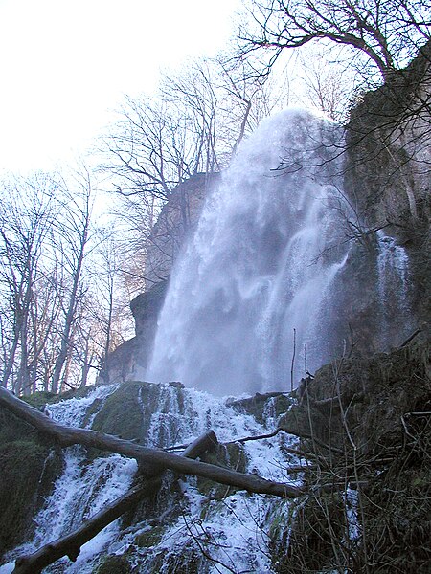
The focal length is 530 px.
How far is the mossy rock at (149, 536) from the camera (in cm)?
501.2
